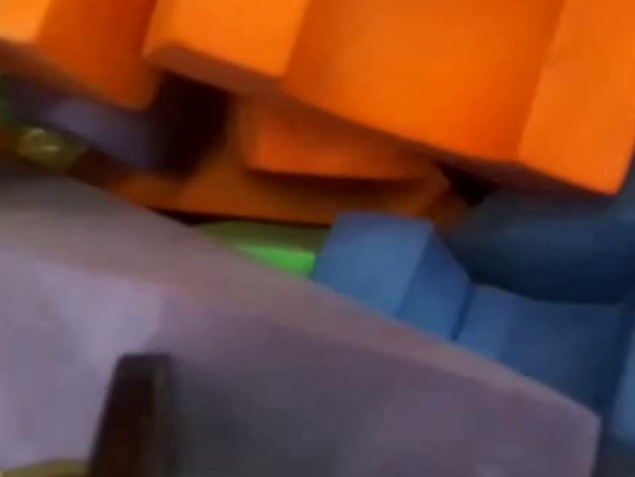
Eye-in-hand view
Straight-line distance, the orange notched block located at 426,35 to the spot at pixel 134,188: 6.3 cm.
The distance separating the spot at pixel 147,326 and the spot at pixel 533,45 is roughly 7.0 cm.
Straight-line distance, the spot at pixel 32,403 to the spot at pixel 127,251: 2.8 cm.
The range from the camera to the orange notched block located at 426,35 is 15.8 cm.
The range from the camera to the spot at pixel 533,45 is 16.1 cm.
